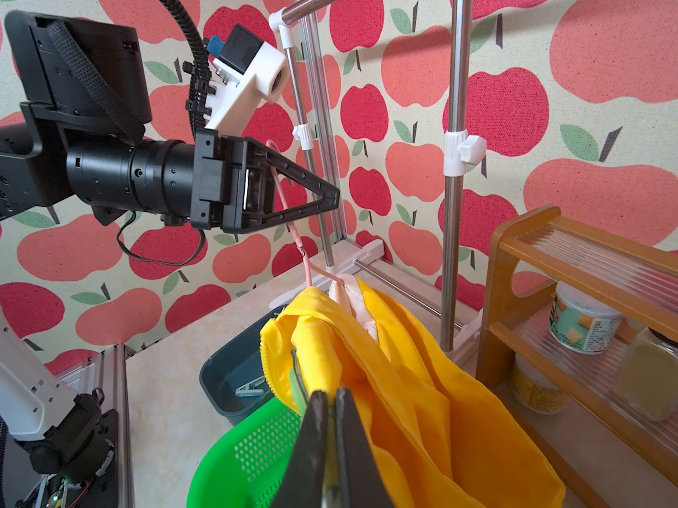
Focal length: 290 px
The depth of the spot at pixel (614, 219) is 43.7 centimeters.
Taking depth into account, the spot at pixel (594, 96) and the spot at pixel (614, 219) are 16.8 centimeters apart.
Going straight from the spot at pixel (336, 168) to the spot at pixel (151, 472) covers 81.5 centimeters.
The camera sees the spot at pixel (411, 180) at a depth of 71.4 centimeters.
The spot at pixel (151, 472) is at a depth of 48.5 centimeters.
